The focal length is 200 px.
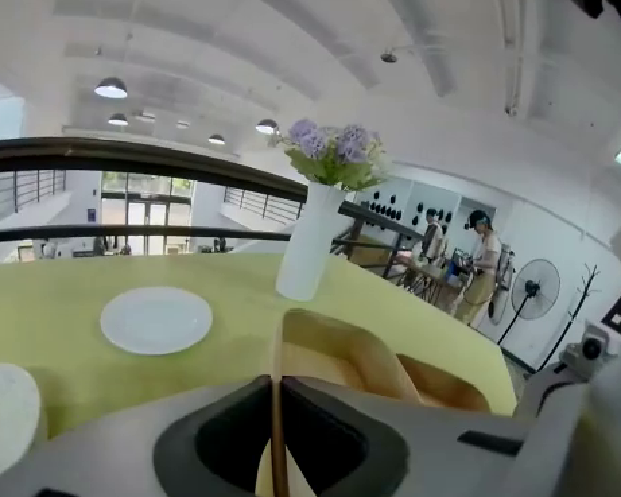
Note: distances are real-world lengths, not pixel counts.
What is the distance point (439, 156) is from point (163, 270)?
4.15 meters

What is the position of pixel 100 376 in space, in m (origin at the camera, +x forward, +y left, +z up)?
(0.109, 0.203, -0.122)

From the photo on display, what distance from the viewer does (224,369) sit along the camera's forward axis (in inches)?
7.50

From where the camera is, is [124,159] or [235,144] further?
[235,144]

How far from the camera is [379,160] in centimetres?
39.0

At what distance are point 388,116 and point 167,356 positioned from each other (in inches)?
186.26

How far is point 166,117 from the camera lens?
393.6 cm

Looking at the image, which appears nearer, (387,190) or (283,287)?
(283,287)

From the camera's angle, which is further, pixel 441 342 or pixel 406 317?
pixel 406 317

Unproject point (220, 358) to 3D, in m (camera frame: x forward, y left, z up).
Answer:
(0.204, 0.105, -0.132)

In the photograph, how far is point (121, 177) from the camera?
3701 millimetres

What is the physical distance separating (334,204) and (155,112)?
5.94 metres

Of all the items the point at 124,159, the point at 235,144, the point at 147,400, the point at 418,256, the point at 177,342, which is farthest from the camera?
the point at 235,144

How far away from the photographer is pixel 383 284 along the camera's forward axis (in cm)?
75.3

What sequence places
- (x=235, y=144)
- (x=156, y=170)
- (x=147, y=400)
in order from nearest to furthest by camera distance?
(x=147, y=400) < (x=156, y=170) < (x=235, y=144)

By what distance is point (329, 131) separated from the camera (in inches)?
11.70

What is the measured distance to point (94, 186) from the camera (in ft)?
10.64

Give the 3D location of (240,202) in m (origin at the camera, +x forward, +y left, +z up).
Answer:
(5.342, 1.887, 1.299)

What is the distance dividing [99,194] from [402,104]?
6967mm

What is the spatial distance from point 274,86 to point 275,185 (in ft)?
16.04

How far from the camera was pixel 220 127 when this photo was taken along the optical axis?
5036mm

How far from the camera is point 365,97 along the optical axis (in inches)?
152.10

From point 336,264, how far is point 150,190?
17.755 ft
